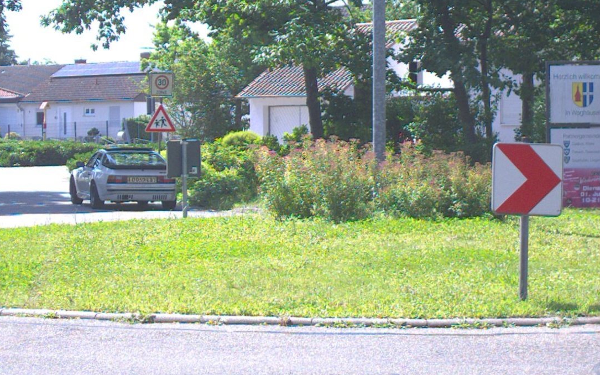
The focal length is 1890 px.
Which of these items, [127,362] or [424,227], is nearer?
[127,362]

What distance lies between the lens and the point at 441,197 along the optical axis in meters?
18.7

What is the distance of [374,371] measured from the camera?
11.0m

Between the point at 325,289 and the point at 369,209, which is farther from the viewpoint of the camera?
the point at 369,209

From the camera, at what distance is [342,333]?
42.0 ft

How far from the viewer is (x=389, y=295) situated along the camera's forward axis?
1423cm

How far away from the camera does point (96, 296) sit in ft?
46.8

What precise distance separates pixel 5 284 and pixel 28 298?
0.77 m

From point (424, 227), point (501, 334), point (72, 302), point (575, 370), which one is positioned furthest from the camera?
point (424, 227)

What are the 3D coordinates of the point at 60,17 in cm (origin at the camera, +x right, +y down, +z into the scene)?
(-570, -401, 4476)

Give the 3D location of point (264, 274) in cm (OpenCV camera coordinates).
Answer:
(-29, 71, 1558)

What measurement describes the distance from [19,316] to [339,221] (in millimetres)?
5749

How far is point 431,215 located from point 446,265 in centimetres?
262

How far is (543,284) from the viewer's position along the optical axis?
49.3ft

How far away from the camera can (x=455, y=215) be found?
19.0 metres

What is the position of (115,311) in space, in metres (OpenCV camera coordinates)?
(-1.32, 0.88, 13.50)

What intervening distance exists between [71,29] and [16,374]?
35.6m

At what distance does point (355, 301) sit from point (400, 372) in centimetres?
272

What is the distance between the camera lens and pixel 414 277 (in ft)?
50.7

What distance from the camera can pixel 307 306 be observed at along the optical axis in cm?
1355

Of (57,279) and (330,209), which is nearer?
(57,279)

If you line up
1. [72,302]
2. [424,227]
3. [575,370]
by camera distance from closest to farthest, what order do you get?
[575,370] → [72,302] → [424,227]

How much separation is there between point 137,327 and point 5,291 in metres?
2.08
